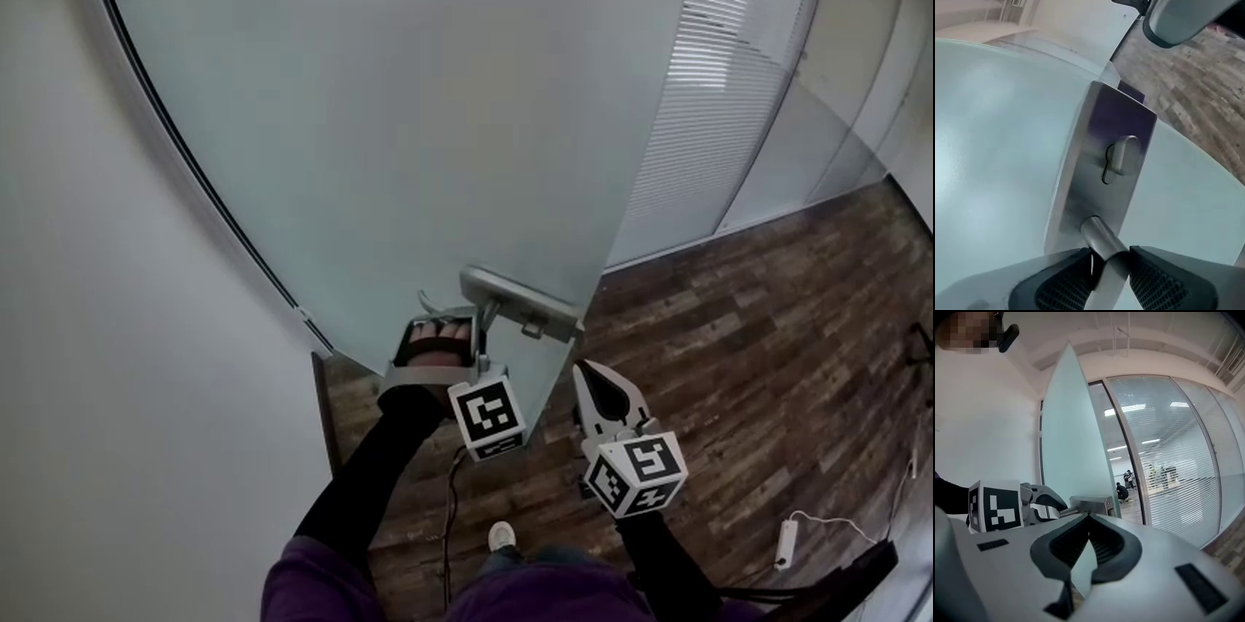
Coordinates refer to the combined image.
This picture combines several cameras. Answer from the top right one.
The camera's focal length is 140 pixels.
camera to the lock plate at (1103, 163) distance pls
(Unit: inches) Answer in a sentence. Measured from the camera, the lock plate at (1103, 163) is 4.7 in away.
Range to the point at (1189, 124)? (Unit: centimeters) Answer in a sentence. The depth of the point at (1189, 124) is 109.5 cm.
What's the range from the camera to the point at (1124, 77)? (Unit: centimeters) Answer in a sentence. The estimated depth of the point at (1124, 77) from the camera is 284.5 cm.
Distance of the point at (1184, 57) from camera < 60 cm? No
